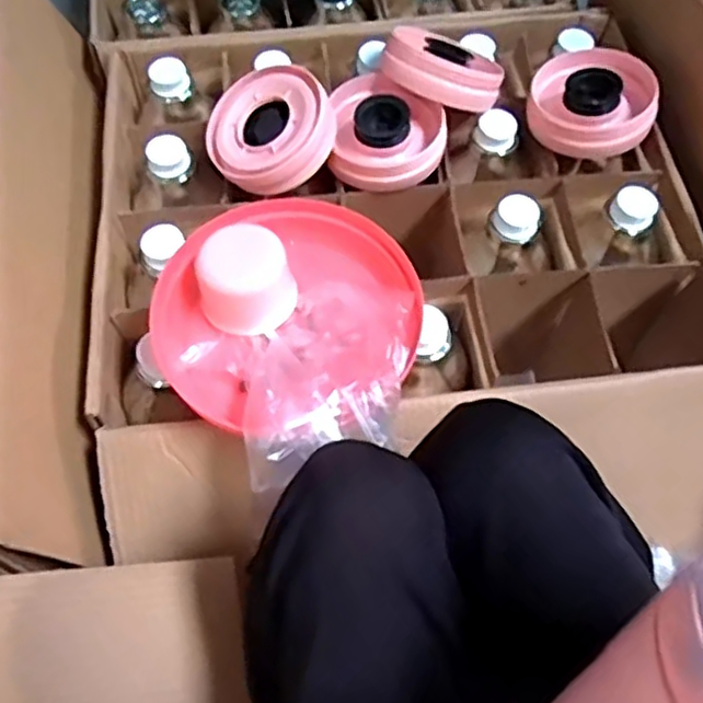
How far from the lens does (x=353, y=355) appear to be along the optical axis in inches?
23.88

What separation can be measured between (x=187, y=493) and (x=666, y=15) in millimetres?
749

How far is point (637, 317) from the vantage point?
2.733 ft

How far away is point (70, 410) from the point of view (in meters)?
0.671

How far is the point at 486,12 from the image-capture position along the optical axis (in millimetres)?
924

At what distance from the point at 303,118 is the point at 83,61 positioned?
0.358 meters

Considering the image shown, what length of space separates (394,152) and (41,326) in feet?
1.310

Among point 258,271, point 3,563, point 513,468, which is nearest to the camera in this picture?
point 513,468

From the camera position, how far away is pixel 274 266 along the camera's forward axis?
2.085ft

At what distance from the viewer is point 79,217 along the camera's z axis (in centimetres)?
78.2

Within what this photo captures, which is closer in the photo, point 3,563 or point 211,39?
point 3,563

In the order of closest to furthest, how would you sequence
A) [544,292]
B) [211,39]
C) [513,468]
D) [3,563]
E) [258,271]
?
[513,468], [3,563], [258,271], [544,292], [211,39]

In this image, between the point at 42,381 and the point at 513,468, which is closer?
the point at 513,468

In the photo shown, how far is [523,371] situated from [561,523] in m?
0.521

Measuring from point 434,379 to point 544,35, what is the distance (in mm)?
478

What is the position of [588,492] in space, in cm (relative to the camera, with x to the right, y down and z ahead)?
(14.1, 8.4, 42.8)

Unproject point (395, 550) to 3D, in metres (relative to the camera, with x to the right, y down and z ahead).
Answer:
(0.024, 0.108, 0.391)

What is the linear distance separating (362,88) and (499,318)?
0.295 metres

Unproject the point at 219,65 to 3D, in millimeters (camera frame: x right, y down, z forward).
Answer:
(-160, -347, 871)

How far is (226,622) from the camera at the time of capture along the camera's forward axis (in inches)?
22.04

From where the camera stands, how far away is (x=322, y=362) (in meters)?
0.579

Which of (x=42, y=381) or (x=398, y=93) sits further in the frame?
(x=398, y=93)

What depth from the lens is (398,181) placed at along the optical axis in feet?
2.466
